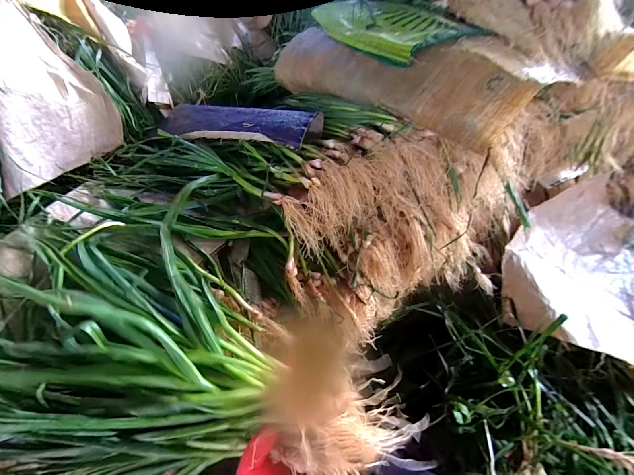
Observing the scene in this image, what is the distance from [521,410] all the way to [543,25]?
0.700 m

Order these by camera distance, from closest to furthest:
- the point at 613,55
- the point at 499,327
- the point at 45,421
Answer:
the point at 45,421, the point at 613,55, the point at 499,327

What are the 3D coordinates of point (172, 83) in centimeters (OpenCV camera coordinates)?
(-44.0, -46.9, 83.4)

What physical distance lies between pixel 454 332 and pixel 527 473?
0.839 feet

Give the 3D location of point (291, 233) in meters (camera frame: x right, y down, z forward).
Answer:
(-0.048, -0.007, 0.509)

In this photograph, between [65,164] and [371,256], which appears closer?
[371,256]

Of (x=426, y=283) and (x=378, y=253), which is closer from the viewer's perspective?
(x=378, y=253)

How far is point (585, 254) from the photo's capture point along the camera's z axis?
0.868m

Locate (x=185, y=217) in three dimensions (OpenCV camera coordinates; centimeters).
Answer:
(-25.0, -3.9, 52.1)

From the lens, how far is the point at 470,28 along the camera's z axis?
48.2cm

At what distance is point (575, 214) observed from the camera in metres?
0.846

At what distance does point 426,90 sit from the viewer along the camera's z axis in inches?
18.49

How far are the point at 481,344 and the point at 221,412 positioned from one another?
57.6cm

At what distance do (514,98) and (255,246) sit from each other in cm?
48.6

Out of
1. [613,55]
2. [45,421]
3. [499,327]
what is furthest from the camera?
[499,327]

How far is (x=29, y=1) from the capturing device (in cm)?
75.3

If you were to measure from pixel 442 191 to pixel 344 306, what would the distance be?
11.74 inches

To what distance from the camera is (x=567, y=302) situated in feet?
2.261

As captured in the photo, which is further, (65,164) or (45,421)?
(65,164)

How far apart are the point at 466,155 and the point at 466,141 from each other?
0.241 feet

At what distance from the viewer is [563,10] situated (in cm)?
45.1

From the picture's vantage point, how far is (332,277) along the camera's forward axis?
1.718ft

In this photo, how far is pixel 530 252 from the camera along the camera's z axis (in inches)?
29.22
